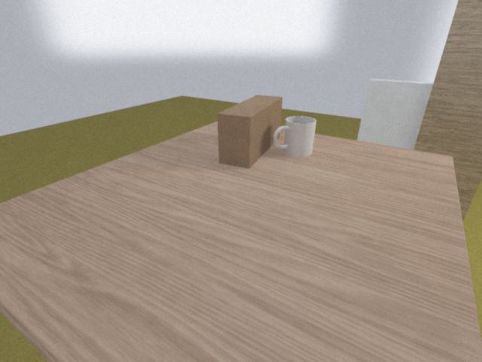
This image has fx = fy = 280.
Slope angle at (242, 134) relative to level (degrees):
90
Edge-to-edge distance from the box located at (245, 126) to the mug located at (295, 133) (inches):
0.9
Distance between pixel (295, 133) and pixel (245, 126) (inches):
5.8
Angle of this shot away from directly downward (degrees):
63
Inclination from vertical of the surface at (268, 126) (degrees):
0
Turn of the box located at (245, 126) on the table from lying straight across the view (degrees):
67
